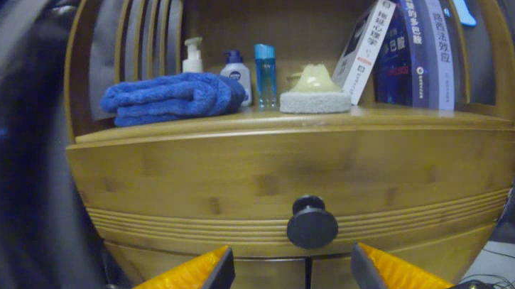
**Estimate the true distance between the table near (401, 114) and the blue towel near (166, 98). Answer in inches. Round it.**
10 inches

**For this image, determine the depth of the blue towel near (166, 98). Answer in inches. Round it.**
9 inches

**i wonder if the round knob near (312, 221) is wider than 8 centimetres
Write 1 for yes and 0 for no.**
0

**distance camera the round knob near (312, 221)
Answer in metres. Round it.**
0.17 metres

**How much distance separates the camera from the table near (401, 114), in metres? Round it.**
0.21 metres

